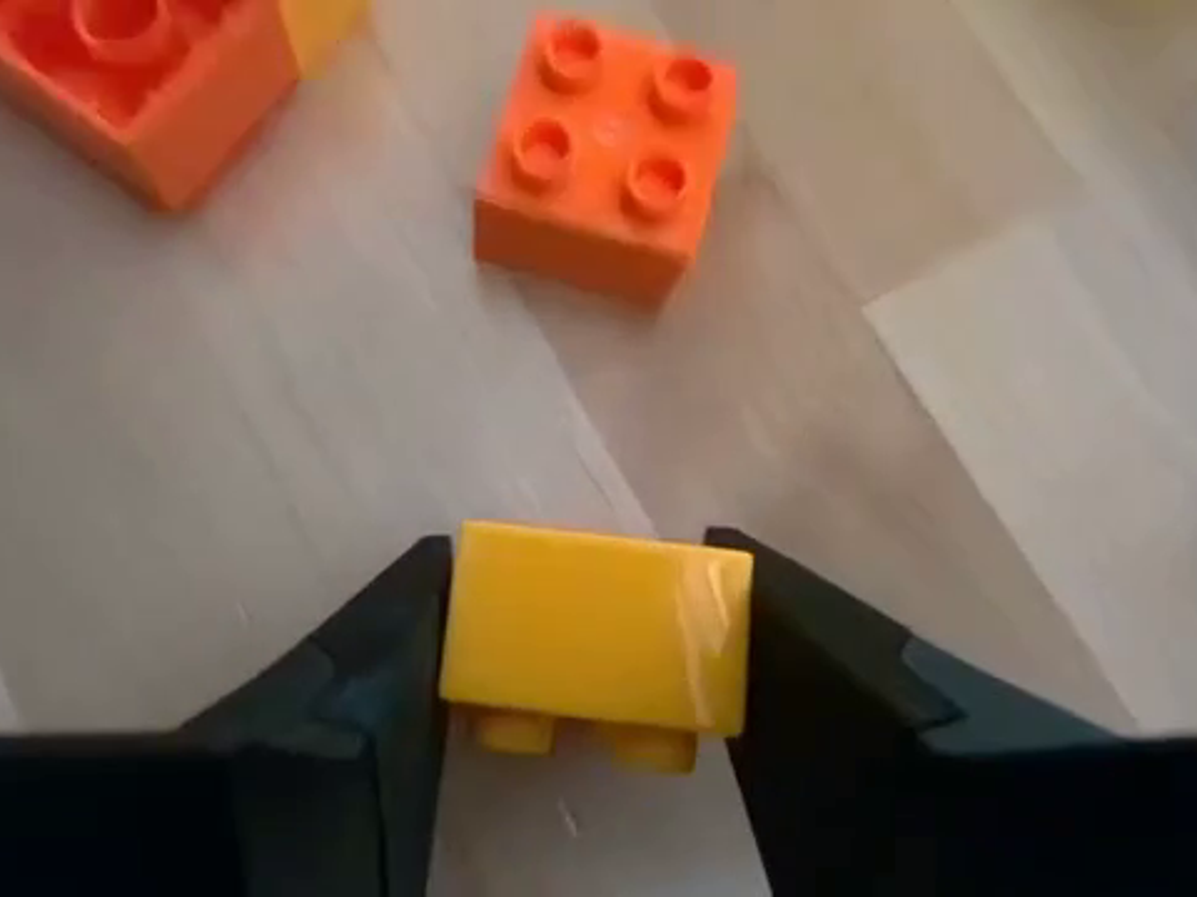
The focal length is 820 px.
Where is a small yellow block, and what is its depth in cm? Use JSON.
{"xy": [597, 619], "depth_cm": 8.7}
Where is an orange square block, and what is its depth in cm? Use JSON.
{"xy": [602, 155], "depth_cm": 11.4}
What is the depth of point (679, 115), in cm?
11.3
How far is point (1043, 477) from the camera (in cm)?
12.6
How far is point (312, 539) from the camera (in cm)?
12.0
